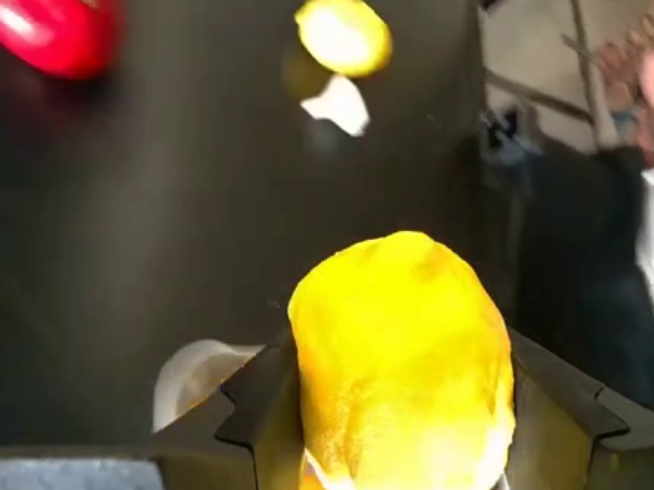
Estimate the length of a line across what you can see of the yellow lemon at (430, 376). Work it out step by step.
Real size ≈ 3.8 cm
Edges: (300, 391), (512, 368)
Size in the image = sqrt((512 - 300)^2 + (391 - 368)^2) = 213 px
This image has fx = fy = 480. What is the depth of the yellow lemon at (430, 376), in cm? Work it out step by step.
Distance from the camera = focal length * real size / size in the image = 480 * 3.8 / 213 = 8.6 cm
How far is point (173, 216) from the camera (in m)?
0.297
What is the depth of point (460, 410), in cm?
7.9
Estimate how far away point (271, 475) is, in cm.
7.3
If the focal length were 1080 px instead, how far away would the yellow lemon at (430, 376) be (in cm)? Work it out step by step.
Distance from the camera = focal length * real size / size in the image = 1080 * 3.8 / 213 = 19.3 cm
